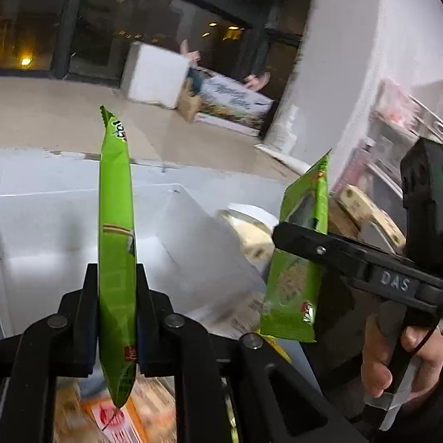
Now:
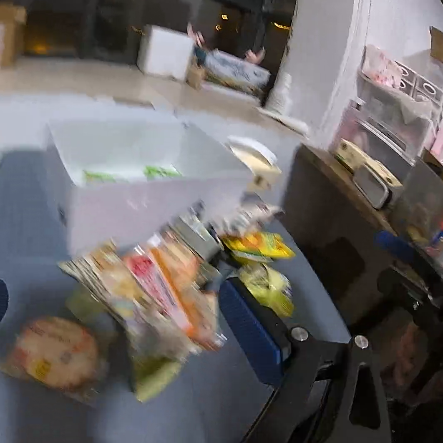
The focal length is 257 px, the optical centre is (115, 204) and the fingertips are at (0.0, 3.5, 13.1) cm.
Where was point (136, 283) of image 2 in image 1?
[103, 442]
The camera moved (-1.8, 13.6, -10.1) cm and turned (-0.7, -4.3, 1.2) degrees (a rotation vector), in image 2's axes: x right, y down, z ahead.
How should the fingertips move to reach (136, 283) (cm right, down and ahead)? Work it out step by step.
Match in image 1: (103, 442)
Lens distortion: too large to triangulate
Depth by eye ≈ 24.7 cm
Right of the camera ≈ 2.1 cm
Down from the camera ≈ 7.9 cm
From the fingertips = (right, down, depth) - fingertips = (2.1, 7.9, 24.7) - (0.0, 3.5, 13.1) = (2.1, 4.4, 11.6) cm
Between the fingers? no
